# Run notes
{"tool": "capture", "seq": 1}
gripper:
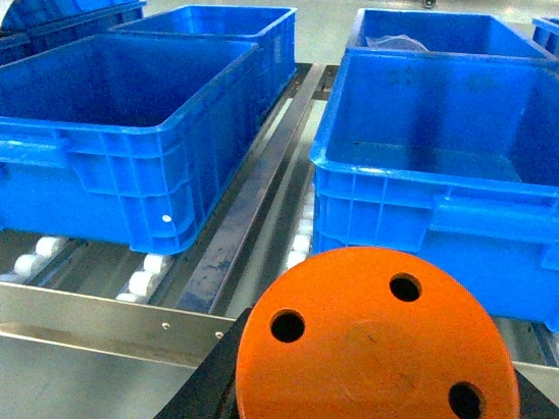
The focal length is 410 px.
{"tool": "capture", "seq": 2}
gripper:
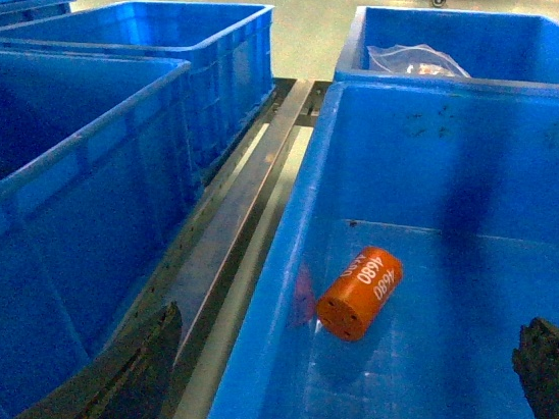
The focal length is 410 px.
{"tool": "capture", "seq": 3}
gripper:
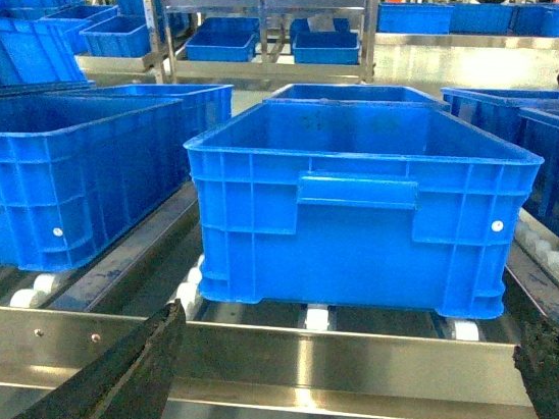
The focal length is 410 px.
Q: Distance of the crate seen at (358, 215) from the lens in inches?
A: 14.3 in.
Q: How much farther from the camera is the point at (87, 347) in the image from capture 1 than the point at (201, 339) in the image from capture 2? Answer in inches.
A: 5.5 in.
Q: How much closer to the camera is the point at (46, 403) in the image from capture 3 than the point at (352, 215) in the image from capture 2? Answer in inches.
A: 15.1 in.
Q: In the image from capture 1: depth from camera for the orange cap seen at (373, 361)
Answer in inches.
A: 2.5 in.
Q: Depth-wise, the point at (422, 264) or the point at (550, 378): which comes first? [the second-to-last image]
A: The point at (550, 378).
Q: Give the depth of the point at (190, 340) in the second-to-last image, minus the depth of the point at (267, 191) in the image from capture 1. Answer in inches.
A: -10.6 in.
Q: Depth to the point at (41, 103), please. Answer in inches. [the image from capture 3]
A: 32.9 in.
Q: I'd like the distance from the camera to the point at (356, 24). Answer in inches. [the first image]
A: 34.7 in.
